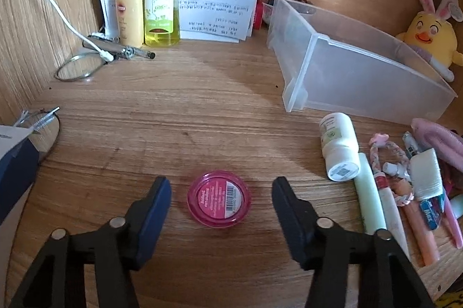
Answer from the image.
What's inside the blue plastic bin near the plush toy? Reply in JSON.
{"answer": null, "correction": "The plastic bin near the plush toy is clear, not blue, and no contents are visible in it."}
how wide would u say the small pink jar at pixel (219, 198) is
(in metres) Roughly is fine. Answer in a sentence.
Edge to edge, the small pink jar at pixel (219, 198) spans 0.04 meters.
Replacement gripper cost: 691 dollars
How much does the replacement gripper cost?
The replacement gripper costs 691 dollars.
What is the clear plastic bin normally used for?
Storing and organizing items
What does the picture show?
A black two-fingered gripper is over a wooden surface with a small round pink container between its fingers, and a clear plastic bin, a white bottle, a plush toy and assorted small items around it.
